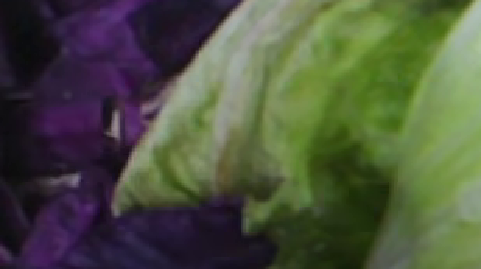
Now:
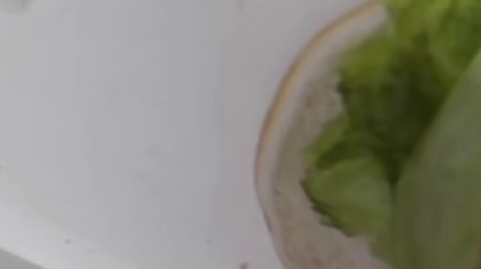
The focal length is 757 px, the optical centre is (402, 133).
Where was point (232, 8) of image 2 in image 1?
out of view
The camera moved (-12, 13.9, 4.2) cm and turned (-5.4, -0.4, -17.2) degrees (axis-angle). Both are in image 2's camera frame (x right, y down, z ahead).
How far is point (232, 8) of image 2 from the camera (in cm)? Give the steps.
Match in image 1: out of view, so can't triangulate
Depth ≈ 16.8 cm
